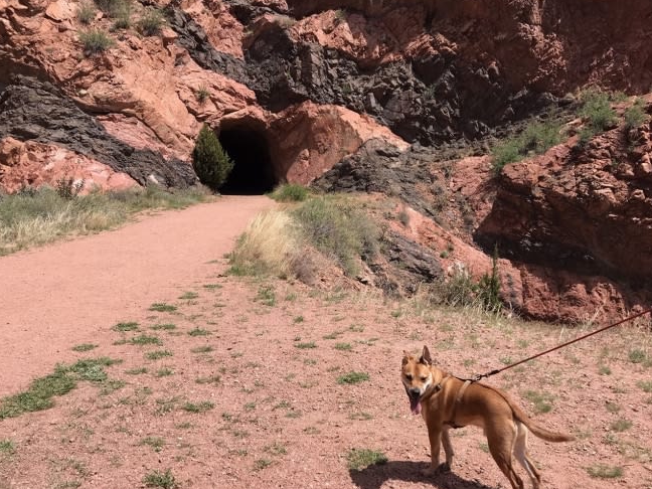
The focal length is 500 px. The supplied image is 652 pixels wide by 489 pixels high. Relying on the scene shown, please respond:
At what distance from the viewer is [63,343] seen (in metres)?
6.34

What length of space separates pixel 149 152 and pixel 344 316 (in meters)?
13.7

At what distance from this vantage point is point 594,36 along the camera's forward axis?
19.6 metres

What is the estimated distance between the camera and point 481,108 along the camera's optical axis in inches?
819

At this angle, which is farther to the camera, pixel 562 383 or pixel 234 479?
pixel 562 383

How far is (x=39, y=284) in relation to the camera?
8778 millimetres

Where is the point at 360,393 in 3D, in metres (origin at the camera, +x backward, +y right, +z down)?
(-5.25, 0.37, 1.60)

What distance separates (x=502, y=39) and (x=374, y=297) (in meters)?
15.6

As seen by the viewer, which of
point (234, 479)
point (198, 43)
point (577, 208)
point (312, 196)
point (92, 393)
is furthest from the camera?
point (198, 43)

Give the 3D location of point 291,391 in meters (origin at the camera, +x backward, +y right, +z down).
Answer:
(-5.24, -0.37, 1.57)

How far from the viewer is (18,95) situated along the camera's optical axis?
57.1ft

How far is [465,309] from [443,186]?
9.92 meters

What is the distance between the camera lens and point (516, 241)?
15.9 meters

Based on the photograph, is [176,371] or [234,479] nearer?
[234,479]

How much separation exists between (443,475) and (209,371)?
9.63ft

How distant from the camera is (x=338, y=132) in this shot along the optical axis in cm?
2125

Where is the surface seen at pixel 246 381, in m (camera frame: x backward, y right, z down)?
(-5.41, -0.87, 1.51)

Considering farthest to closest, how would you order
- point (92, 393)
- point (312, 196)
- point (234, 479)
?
point (312, 196)
point (92, 393)
point (234, 479)

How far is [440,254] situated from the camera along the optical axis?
14826 millimetres

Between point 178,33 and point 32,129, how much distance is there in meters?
8.06

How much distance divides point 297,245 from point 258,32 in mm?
16070

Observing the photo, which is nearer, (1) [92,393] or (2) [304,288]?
(1) [92,393]

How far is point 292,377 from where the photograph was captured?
5566mm
